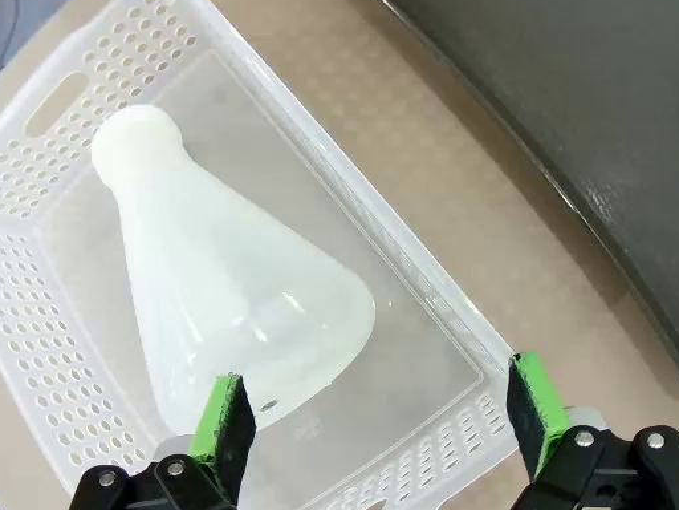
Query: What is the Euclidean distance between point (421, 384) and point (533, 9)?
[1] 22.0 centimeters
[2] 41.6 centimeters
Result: 1
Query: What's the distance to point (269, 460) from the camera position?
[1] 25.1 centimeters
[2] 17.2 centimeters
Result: 1
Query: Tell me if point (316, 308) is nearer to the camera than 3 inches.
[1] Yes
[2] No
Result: 2
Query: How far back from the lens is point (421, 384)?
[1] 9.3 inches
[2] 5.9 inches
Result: 1
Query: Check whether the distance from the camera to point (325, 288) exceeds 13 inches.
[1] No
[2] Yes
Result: 1
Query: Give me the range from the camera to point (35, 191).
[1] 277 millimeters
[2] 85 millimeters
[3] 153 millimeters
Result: 1
